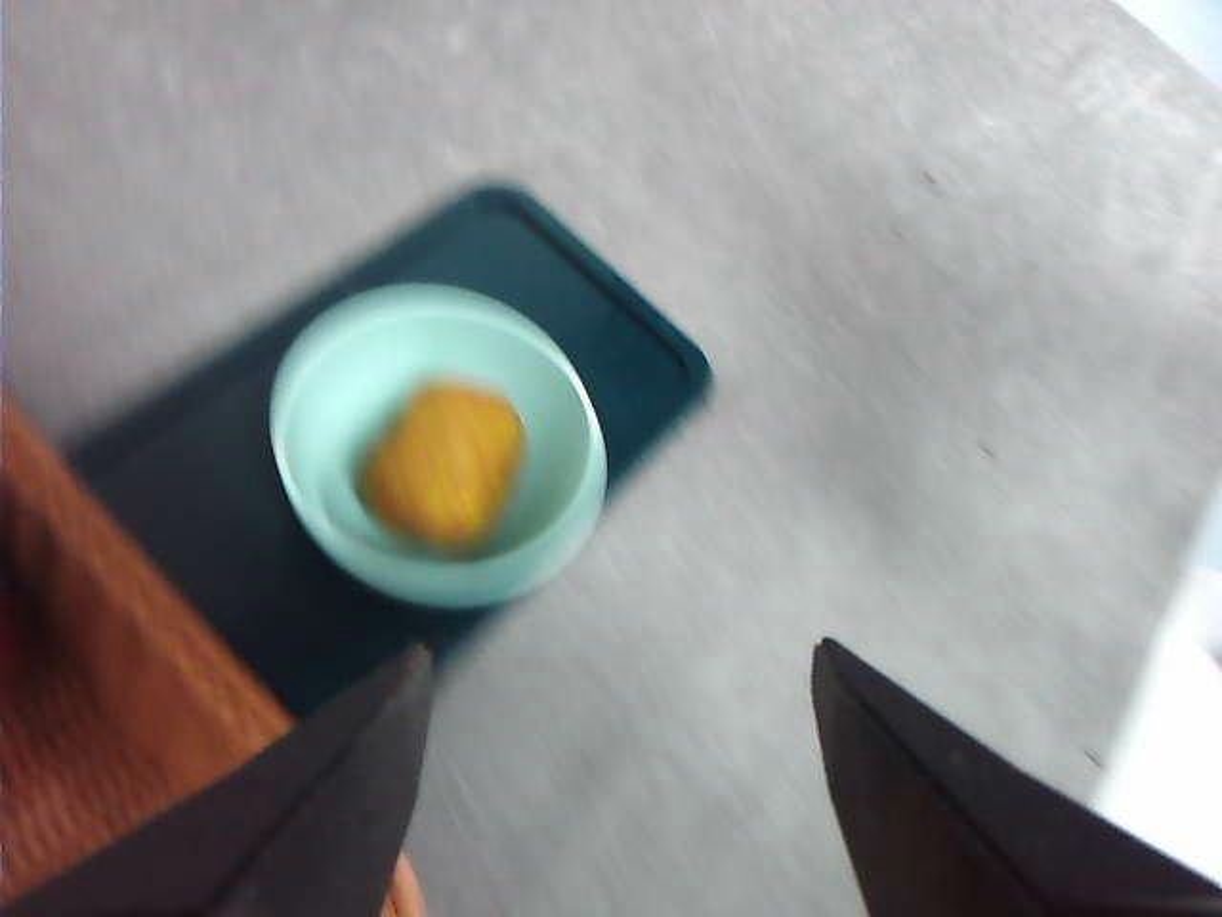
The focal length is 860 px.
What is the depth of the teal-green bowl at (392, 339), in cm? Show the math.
Actual span ≈ 12.1 cm
Opposite edges: (289, 494), (587, 395)
Span in the image = √((587 - 289)² + (494 - 395)²) = 314 px
Distance = focal length · actual span / span in the image = 860 · 12.1 / 314 = 33.1 cm
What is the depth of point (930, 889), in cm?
8.6
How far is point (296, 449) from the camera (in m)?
0.324
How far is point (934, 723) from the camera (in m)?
0.096
